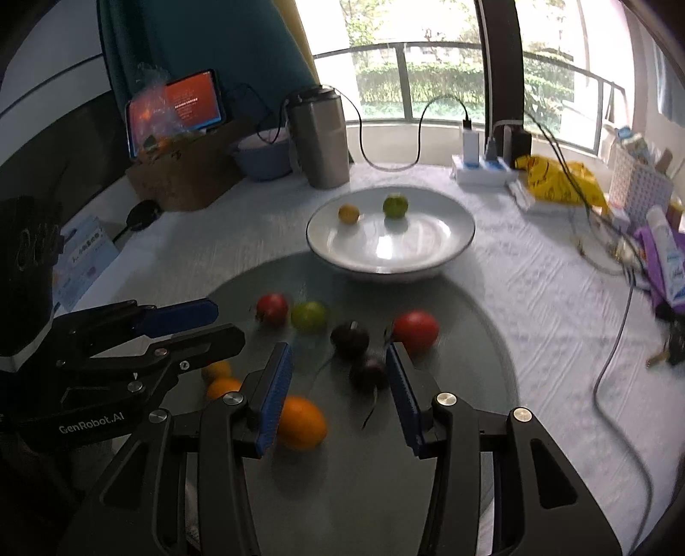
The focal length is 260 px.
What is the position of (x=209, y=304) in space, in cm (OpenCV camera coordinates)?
(-8.8, 1.7, 16.6)

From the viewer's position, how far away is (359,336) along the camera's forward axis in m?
0.182

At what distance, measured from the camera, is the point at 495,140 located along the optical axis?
0.342 meters

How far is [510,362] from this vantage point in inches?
6.25

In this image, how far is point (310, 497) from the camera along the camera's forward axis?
0.398 feet

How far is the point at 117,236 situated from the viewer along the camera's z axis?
19.23 inches

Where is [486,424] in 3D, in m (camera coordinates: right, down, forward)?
(0.048, 0.047, 0.066)

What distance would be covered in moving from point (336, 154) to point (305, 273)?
222mm

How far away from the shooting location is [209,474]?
0.045 meters

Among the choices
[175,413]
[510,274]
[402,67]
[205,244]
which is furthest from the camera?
[402,67]

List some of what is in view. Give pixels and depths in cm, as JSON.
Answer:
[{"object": "dark plums", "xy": [349, 338], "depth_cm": 18.1}, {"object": "red fruit", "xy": [416, 330], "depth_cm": 17.1}]

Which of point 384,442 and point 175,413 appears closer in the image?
point 384,442

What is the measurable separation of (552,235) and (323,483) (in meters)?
0.350

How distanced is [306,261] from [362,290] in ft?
0.261

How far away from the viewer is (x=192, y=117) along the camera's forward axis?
450 millimetres

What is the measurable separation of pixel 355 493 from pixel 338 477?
0.051 feet

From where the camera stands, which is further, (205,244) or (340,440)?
(205,244)

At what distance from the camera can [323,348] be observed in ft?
0.669
